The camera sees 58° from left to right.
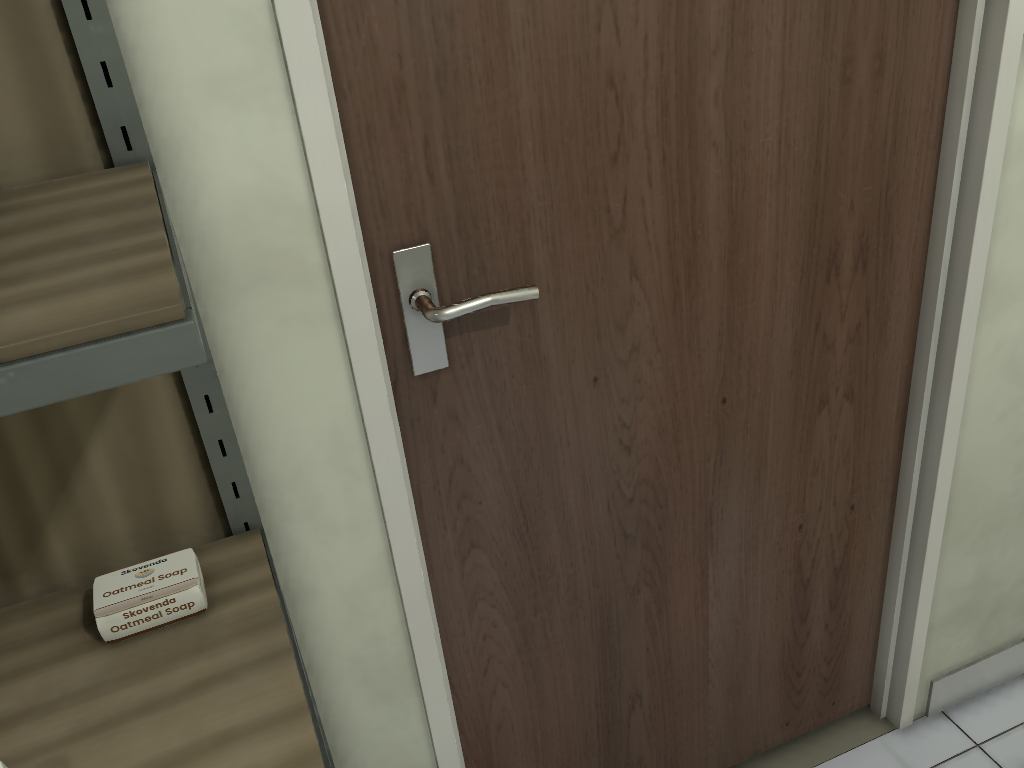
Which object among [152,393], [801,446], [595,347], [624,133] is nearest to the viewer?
[152,393]

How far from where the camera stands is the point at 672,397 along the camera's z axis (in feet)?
3.956

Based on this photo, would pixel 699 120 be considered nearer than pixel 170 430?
No

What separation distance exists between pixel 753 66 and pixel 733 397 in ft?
1.402

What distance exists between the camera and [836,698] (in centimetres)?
165.7

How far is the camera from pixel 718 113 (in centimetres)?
105.0

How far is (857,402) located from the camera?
1344mm

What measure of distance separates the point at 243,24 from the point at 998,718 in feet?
5.478

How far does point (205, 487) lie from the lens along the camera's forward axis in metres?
0.926

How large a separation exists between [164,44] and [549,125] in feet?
1.283

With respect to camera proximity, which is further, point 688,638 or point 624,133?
point 688,638

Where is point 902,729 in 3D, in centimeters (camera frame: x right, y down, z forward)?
(69.8, 61.8, 166.2)

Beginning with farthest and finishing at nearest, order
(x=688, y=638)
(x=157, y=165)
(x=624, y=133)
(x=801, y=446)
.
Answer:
(x=688, y=638) > (x=801, y=446) > (x=624, y=133) > (x=157, y=165)

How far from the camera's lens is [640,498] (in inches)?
49.68

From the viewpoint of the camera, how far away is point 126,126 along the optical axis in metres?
0.742

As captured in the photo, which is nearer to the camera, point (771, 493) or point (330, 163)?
point (330, 163)

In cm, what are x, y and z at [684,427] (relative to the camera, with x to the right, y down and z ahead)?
(22.9, 5.8, 123.6)

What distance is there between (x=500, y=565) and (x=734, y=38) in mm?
697

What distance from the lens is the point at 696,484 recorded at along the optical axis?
50.83 inches

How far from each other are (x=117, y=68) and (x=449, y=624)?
79.0 centimetres

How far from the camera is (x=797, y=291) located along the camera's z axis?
1209 millimetres

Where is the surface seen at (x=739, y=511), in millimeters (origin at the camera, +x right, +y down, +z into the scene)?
(330, 185, 1348)

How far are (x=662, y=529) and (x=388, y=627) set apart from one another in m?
0.415
